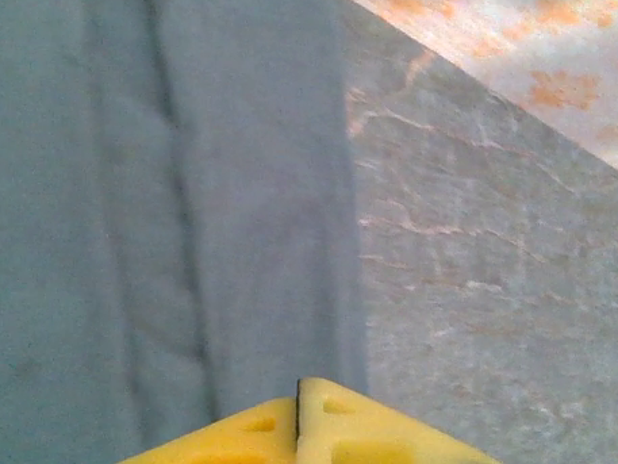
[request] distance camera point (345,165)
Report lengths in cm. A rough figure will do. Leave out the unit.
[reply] 33
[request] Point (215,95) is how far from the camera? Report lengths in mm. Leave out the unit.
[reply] 294
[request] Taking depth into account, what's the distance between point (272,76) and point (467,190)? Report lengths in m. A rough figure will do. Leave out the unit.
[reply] 0.16
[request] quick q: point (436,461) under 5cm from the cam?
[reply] no
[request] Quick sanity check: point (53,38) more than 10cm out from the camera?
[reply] yes
